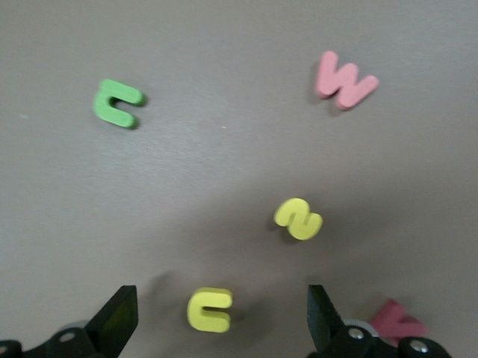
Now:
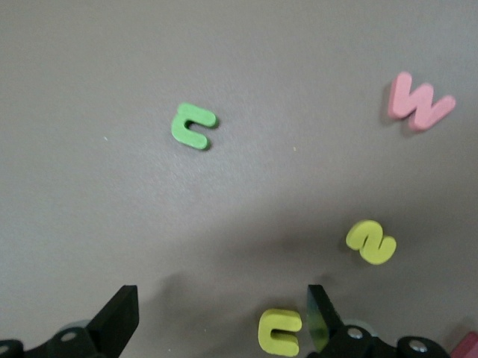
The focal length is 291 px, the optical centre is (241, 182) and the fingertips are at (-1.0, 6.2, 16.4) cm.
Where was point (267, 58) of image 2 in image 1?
[195, 34]
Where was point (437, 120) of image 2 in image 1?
[360, 99]
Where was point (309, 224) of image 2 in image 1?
[239, 203]
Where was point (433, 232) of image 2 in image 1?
[356, 207]
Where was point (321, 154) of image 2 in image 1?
[251, 132]
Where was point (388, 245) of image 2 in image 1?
[314, 221]
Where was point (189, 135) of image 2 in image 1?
[113, 113]
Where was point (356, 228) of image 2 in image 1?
[284, 206]
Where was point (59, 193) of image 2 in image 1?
out of view
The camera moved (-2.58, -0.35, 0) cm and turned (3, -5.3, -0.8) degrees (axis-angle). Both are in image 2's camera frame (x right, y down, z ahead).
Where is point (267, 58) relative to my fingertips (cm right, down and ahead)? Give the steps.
In image 1: (195, 34)
Lens distortion: small
With the camera's turn undone = (195, 34) rotated by (-3, 5.3, 0.8) degrees = (225, 54)
Parallax in x = 225 - 267 = -42 px
Pixels from centre = 225 - 241 = -16 px
Depth = (focal length · move right - pixels from centre · move ahead) / parallax = (291 · (-2.58) - (-16) · 0) / (-42) = (-750.78 - 0) / (-42) = -750.78 / (-42) = 17.9 cm
Right of the camera = (x - centre x) · depth / focal length = (267 - 241) · 17.9 / 291 = 1.6 cm
Down from the camera = (y - centre y) · depth / focal length = (58 - 182) · 17.9 / 291 = -7.6 cm
From the fingertips = (right, down, depth) - fingertips = (1.6, -7.6, 17.9) - (-1.0, 6.2, 16.4) = (2.6, -13.8, 1.5) cm
Between the fingers? no
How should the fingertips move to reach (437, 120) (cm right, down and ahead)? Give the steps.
In image 1: (360, 99)
Lens distortion: small
With the camera's turn undone = (360, 99) rotated by (-3, 5.3, 0.8) degrees = (392, 114)
Parallax in x = 392 - 437 = -45 px
Pixels from centre = 392 - 241 = 151 px
Depth = (focal length · move right - pixels from centre · move ahead) / parallax = (291 · (-2.58) - 151 · 0) / (-45) = (-750.78 - 0) / (-45) = -750.78 / (-45) = 16.7 cm
Right of the camera ≈ 11.4 cm
Down from the camera ≈ -3.6 cm
From the fingertips = (right, down, depth) - fingertips = (11.4, -3.6, 16.7) - (-1.0, 6.2, 16.4) = (12.4, -9.8, 0.3) cm
Between the fingers? no
